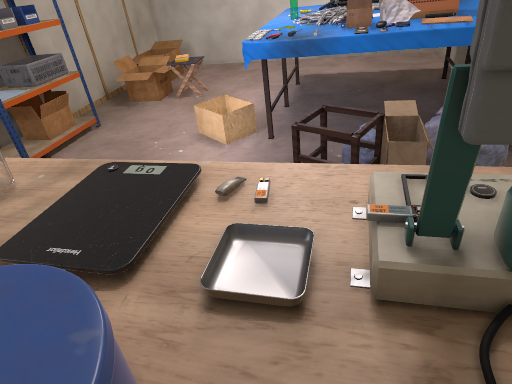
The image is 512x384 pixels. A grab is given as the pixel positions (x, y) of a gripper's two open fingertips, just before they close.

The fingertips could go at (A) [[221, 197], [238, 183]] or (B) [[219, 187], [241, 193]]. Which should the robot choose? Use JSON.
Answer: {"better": "B", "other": "finger_hits_object"}

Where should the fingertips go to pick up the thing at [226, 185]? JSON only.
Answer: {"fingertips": [[213, 185], [250, 193]]}

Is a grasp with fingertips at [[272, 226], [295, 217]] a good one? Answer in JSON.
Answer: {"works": false, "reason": "misses"}

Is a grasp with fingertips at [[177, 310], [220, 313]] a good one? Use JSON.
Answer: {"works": false, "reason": "misses"}

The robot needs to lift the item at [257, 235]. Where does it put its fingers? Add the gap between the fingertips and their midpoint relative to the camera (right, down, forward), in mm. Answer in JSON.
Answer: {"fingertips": [[205, 260], [233, 263]], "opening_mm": 29, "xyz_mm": [-37, 70, 357]}

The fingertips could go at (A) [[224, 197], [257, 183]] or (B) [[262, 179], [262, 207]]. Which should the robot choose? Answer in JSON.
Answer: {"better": "B", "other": "misses"}

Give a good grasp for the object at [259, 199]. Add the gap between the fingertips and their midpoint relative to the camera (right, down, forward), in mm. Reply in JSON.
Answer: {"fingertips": [[248, 192], [278, 192]], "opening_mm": 39, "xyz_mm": [10, 1, 461]}

